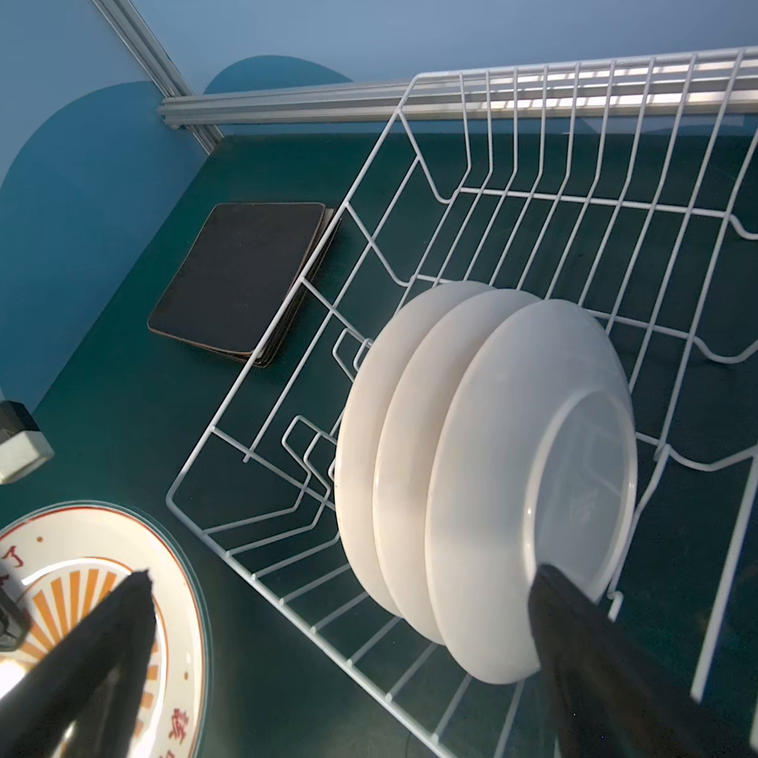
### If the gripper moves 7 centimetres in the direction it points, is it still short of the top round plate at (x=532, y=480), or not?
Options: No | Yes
Yes

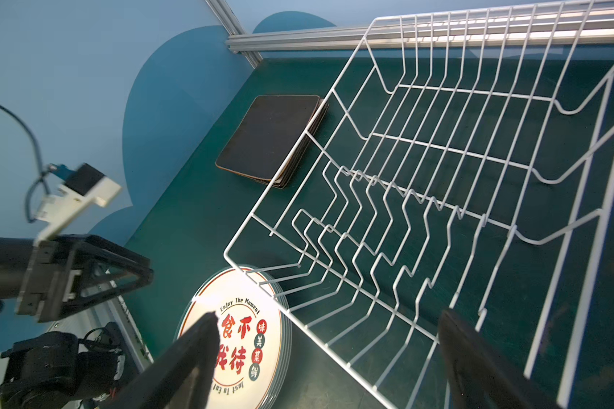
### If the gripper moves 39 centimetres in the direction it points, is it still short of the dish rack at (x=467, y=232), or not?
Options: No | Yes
No

